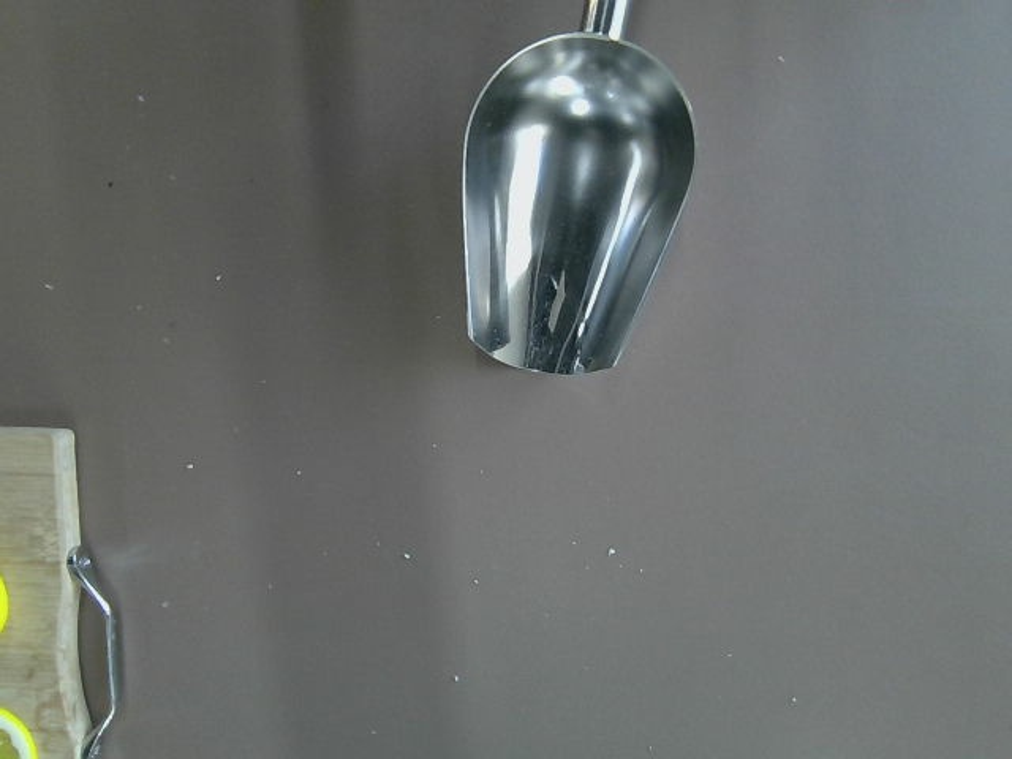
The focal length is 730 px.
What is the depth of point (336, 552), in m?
0.372
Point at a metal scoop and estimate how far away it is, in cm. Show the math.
Pixel: (579, 196)
Edge pixels: (577, 32), (577, 373)
Apparent span = 373 - 32 = 341 px
Actual span ≈ 14.5 cm
Distance = focal length * actual span / apparent span = 730 * 14.5 / 341 = 31.0 cm
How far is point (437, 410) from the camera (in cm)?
36.2
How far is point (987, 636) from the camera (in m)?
0.365
